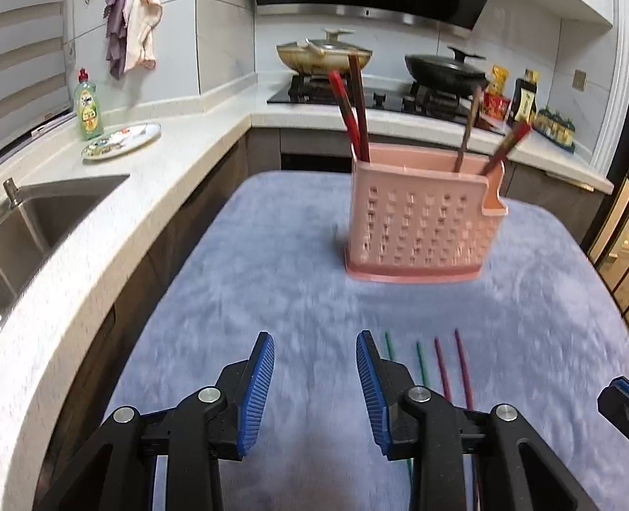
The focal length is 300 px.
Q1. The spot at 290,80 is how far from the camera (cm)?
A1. 113.4 cm

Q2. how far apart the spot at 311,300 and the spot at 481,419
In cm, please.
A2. 26.2 cm

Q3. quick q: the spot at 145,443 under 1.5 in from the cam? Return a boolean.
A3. false

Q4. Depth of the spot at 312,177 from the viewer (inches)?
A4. 21.7 in

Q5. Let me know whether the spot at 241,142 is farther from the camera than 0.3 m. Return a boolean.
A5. true

